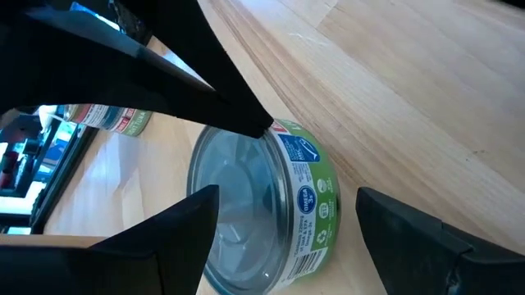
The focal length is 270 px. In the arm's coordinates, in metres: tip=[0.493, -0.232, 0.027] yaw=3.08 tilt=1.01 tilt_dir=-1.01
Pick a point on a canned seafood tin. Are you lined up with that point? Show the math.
Canned seafood tin: at (272, 172)
Where the gripper would land if lowered straight down: (289, 196)
Offset right in the picture: about 0.002 m
Offset up in the picture: about 0.007 m
Picture right, in the arm's axes = (cos(yaw), sin(yaw)) = (cos(3.08), sin(3.08)) = (-0.998, 0.062)
Picture up, in the arm's axes = (-sin(yaw), cos(yaw)) = (-0.062, -0.998)
Move = offset right * picture right + offset up * picture up = 0.002 * (-0.998, 0.062) + 0.007 * (-0.062, -0.998) = (-0.002, -0.007) m
New position = tip + move = (0.493, -0.232) + (-0.002, -0.007) = (0.491, -0.239) m
Length of the move = sqrt((-0.002)^2 + (-0.007)^2) = 0.007 m
Lined up (within 0.02 m)? 0.007 < 0.02, so yes
